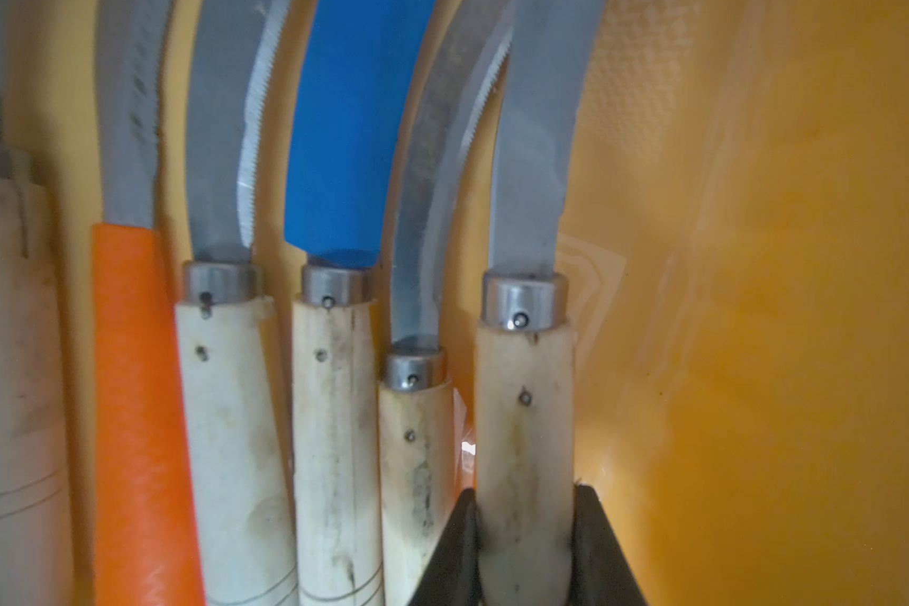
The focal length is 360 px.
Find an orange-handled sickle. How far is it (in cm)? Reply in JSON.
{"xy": [148, 572], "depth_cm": 9.2}
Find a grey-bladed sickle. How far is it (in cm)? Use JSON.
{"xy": [476, 41], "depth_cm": 7.9}
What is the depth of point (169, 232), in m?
0.090
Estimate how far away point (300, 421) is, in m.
0.085
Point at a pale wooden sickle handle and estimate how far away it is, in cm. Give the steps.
Pixel: (521, 361)
Endpoints: (475, 464), (572, 464)
Apparent size = 572 − 475 = 97 px
Real size ≈ 2.0 cm
Depth = focal length × real size ÷ apparent size = 360 × 2.0 ÷ 97 = 7.4 cm
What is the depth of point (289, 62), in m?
0.081
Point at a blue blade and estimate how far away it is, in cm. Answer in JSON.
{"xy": [373, 8], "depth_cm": 7.7}
